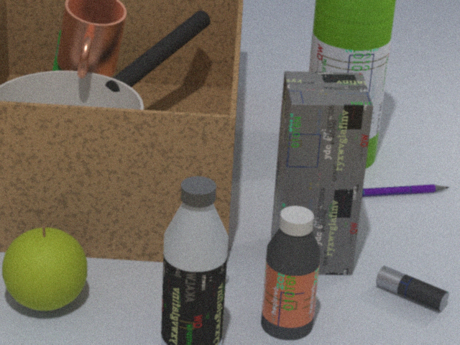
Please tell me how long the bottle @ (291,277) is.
Approximately 0.4 ft
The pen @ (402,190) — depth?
Approximately 4.5 ft
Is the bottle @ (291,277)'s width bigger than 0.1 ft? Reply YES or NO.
YES
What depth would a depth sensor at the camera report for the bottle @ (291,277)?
Approximately 3.6 ft
